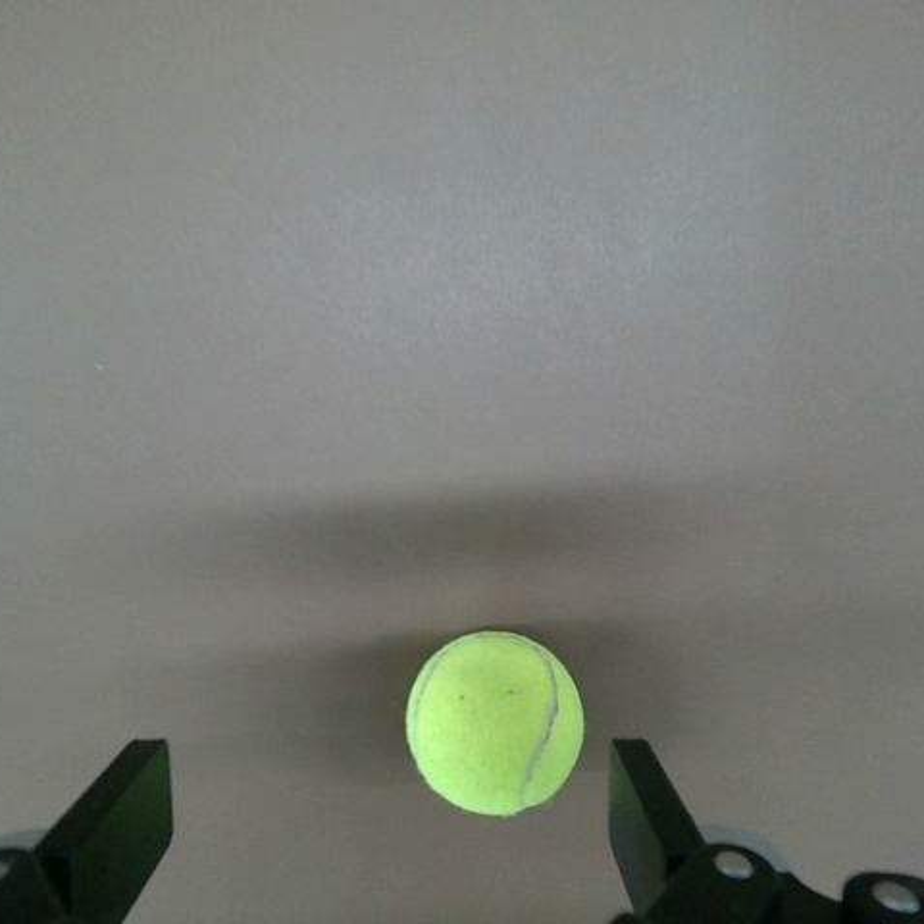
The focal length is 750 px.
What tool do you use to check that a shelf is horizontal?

A spirit level

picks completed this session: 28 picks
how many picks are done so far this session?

28 picks

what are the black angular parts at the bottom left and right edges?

They are the gripper's fingers.

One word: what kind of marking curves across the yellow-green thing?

Seam

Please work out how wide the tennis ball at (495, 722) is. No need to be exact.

Roughly 7 centimeters.

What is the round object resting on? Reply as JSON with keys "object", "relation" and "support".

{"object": "ball", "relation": "on", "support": "plain grey surface"}

